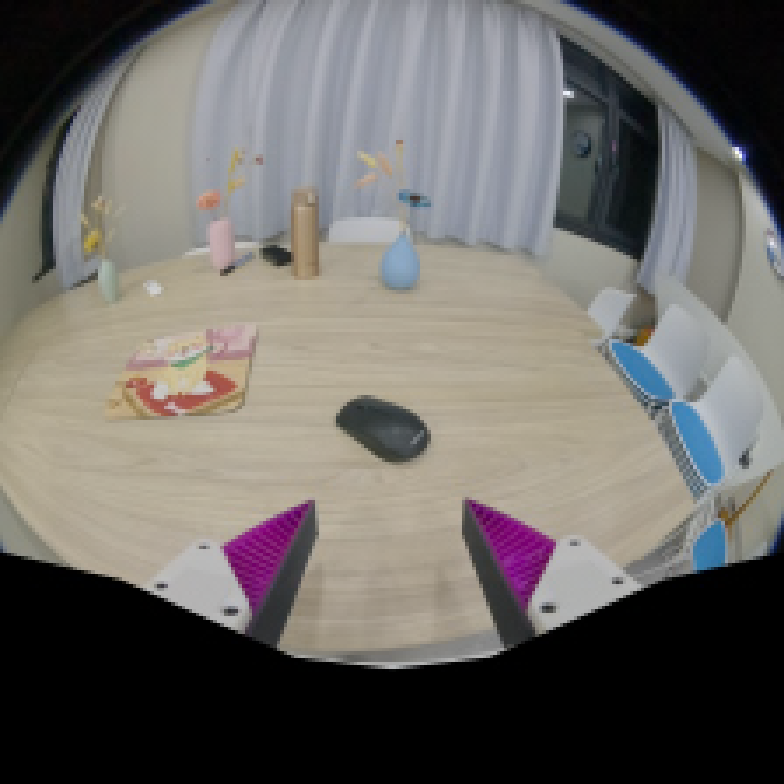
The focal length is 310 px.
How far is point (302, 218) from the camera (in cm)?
55.8
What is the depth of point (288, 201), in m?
1.084
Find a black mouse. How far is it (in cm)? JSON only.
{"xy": [393, 435], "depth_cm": 31.8}
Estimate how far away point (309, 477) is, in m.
0.300
